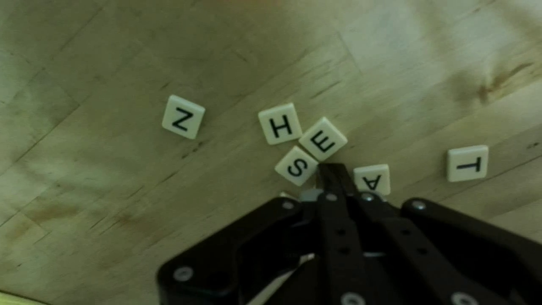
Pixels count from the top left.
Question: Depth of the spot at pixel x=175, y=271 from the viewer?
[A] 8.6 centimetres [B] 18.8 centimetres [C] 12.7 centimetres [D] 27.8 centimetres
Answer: A

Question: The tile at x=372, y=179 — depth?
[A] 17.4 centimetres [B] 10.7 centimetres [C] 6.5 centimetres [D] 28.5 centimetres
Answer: A

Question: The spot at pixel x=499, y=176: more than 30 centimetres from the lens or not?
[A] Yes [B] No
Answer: B

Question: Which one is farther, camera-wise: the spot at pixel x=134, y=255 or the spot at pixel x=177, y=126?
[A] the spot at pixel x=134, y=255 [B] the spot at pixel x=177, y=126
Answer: A

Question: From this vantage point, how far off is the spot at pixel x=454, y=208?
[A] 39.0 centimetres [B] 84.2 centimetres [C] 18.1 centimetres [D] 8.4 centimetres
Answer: C

